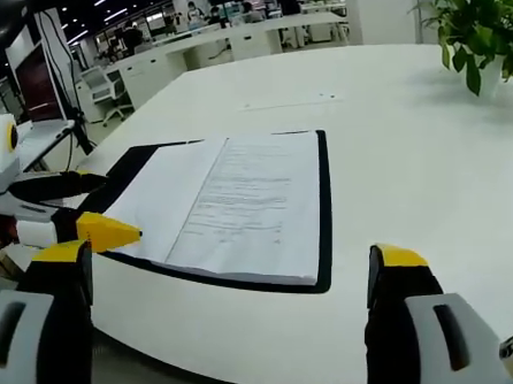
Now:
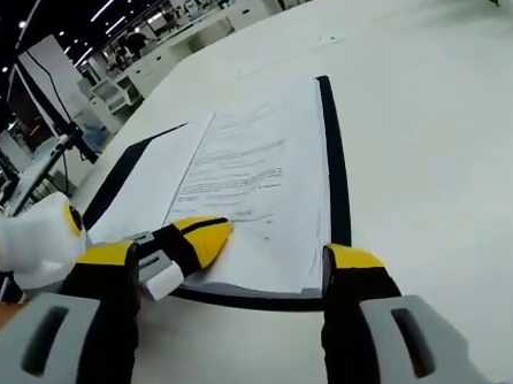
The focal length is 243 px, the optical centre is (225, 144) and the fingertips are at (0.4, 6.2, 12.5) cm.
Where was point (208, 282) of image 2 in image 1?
[228, 269]
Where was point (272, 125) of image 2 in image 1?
[278, 163]
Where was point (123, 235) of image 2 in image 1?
[139, 224]
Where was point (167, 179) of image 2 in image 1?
[184, 187]
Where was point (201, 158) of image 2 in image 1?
[217, 175]
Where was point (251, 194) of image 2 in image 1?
[262, 211]
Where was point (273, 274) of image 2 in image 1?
[283, 265]
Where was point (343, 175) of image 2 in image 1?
[330, 210]
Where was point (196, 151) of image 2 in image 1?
[211, 169]
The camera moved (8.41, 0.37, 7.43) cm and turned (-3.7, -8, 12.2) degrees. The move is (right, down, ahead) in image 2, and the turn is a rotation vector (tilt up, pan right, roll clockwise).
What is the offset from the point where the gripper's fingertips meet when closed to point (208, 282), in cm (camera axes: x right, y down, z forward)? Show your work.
In image 1: (228, 269)
Lens distortion: too large to triangulate
Estimated depth ≈ 17.5 cm
Right of the camera ≈ -1.4 cm
Down from the camera ≈ 11.3 cm
Offset = (right, down, depth) - fingertips = (-1.4, 11.3, 17.5) - (0.4, 6.2, 12.5) = (-1.8, 5.1, 5.0) cm
If I closed now, would that point be between the fingertips? no
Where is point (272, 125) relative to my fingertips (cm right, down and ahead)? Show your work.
In image 1: (278, 163)
Lens distortion: small
Corrected for the turn = (278, 163) rotated by (3.7, 8, -12.2) degrees = (316, 132)
Parallax in x = 316 - 272 = 44 px
Pixels from centre = 316 - 225 = 91 px
Depth = (focal length * move right - pixels from centre * move ahead) / parallax = (243 * 8.41 - 91 * 7.43) / 44 = (2043.63 - 676.13) / 44 = 1367.5 / 44 = 31.1 cm
Right of the camera = (x - centre x) * depth / focal length = (272 - 225) * 31.1 / 243 = 6.0 cm
Down from the camera = (y - centre y) * depth / focal length = (125 - 144) * 31.1 / 243 = -2.4 cm
Offset = (right, down, depth) - fingertips = (6.0, -2.4, 31.1) - (0.4, 6.2, 12.5) = (5.6, -8.6, 18.6) cm
If I closed now, would that point be between the fingertips? no
